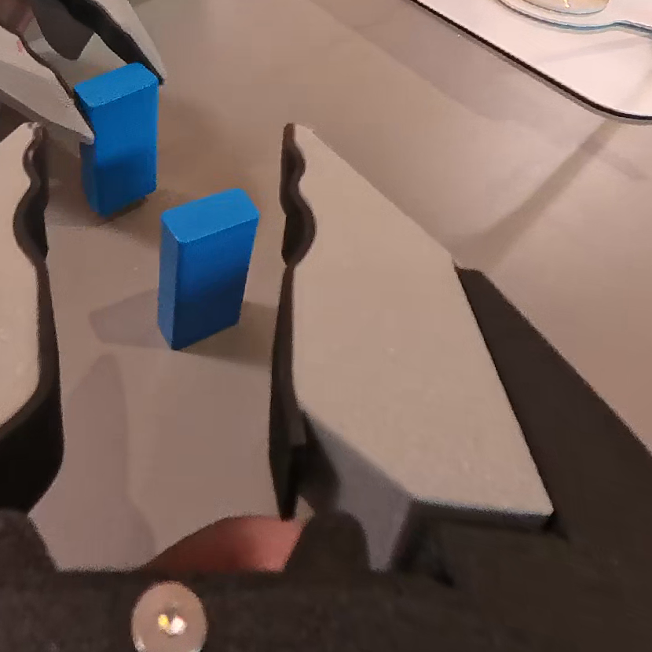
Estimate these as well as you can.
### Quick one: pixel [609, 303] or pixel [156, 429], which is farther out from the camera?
Pixel [609, 303]

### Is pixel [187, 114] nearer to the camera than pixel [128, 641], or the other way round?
Pixel [128, 641]

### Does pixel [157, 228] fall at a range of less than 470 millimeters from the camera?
Yes

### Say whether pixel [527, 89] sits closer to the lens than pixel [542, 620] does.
No

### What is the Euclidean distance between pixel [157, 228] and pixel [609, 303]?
Roughly 185 millimeters

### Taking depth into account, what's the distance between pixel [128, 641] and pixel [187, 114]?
Roughly 295 millimeters

